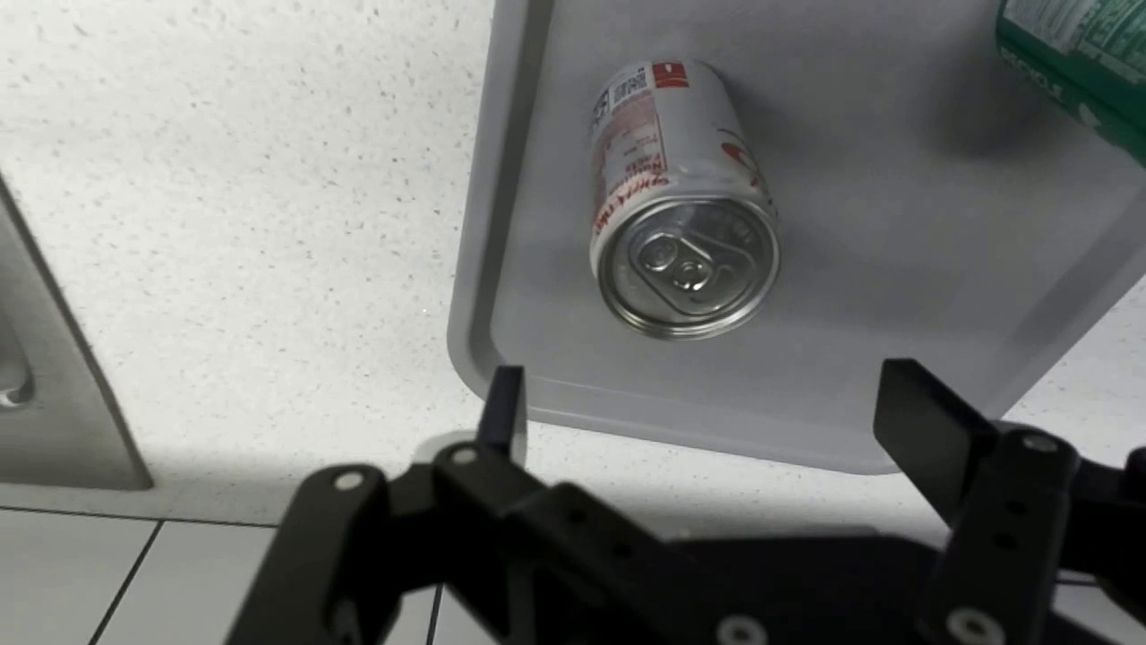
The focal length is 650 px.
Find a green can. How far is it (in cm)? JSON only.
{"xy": [1072, 41], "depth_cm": 19.8}
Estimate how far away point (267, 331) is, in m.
0.349
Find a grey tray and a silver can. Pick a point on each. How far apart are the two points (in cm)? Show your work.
Grey tray: pixel (961, 204), depth ≈ 29.1 cm
Silver can: pixel (686, 240), depth ≈ 18.0 cm
Offset across the image ≈ 14.3 cm
Depth offset = 29.1 − 18.0 = 11.1 cm
Distance = √(offset across the image² + depth offset²) = √(14.3² + 11.1²) = 18.1 cm
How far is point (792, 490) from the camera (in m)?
0.433
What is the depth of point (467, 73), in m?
0.259
